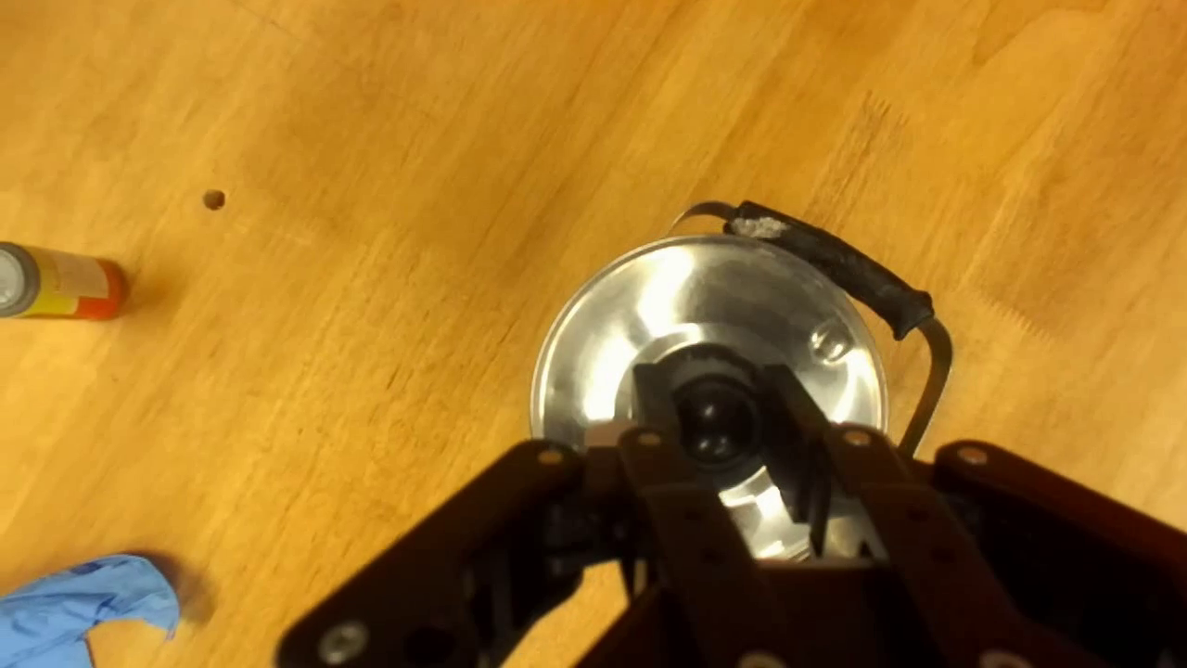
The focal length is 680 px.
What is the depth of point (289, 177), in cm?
30.0
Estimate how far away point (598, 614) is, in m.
0.303
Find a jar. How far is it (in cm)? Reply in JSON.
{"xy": [59, 281], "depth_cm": 26.1}
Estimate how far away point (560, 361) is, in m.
0.192
